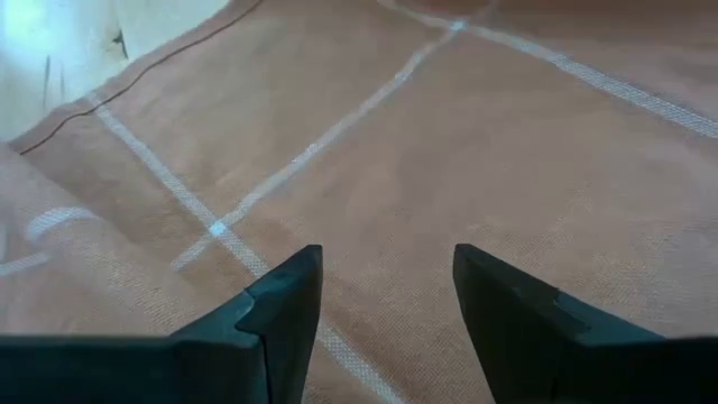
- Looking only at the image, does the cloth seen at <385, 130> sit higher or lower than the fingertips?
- Higher
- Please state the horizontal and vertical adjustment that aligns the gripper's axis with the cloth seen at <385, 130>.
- Right: 0.2 centimeters, up: 2.5 centimeters
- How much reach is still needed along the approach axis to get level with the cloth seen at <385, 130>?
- Approx. 8.9 centimeters
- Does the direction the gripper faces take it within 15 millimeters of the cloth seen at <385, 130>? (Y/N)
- N
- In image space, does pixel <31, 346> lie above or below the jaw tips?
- Below
